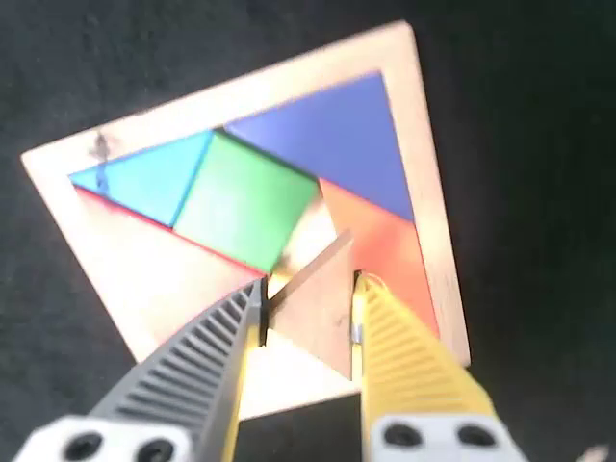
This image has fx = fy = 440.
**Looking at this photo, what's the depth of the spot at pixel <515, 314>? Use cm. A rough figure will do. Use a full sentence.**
The range from the camera to the spot at pixel <515, 314> is 17cm.

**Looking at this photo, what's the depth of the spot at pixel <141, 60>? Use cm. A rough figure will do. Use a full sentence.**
The range from the camera to the spot at pixel <141, 60> is 13cm.

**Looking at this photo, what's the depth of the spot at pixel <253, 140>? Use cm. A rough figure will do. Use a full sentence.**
The range from the camera to the spot at pixel <253, 140> is 14cm.

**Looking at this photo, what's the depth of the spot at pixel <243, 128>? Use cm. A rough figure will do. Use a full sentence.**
The range from the camera to the spot at pixel <243, 128> is 13cm.

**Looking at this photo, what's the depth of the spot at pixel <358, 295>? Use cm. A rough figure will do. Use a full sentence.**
The range from the camera to the spot at pixel <358, 295> is 13cm.

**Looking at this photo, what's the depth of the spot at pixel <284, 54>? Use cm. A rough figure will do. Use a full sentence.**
The range from the camera to the spot at pixel <284, 54> is 13cm.

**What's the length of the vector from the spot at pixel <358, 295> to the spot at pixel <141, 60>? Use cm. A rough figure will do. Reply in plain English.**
Straight-line distance, the spot at pixel <358, 295> to the spot at pixel <141, 60>: 9cm.

